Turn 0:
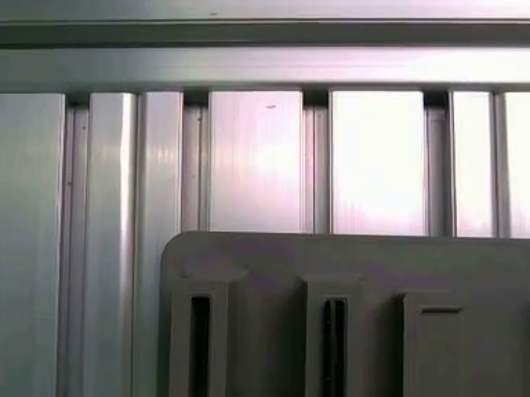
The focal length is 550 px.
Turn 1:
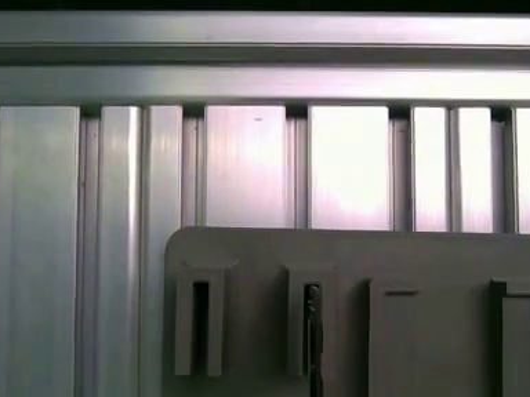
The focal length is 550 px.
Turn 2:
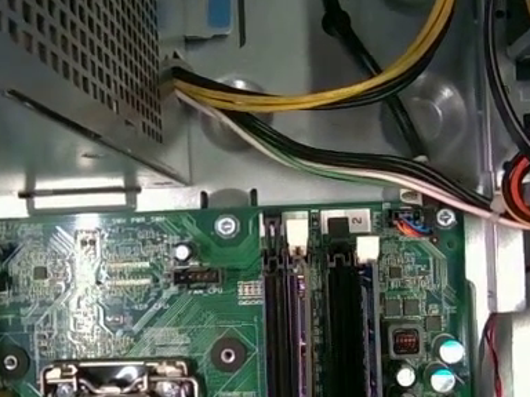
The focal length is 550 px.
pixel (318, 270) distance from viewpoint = 0.17 meters
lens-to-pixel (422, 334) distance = 0.17 meters
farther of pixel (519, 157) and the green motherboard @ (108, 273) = the green motherboard @ (108, 273)
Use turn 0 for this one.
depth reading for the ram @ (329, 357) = 0.15 meters
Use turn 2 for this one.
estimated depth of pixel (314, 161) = 0.18 meters
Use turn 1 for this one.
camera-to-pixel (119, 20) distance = 0.22 meters
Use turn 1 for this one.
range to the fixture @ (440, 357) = 0.19 meters
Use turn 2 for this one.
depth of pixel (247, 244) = 0.18 meters
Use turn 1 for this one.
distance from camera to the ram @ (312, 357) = 0.15 meters
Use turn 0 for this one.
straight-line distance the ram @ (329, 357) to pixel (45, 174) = 0.11 meters
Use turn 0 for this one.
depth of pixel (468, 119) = 0.18 meters
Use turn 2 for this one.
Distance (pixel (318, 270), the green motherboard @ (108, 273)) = 0.07 meters
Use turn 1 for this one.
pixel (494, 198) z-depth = 0.21 meters
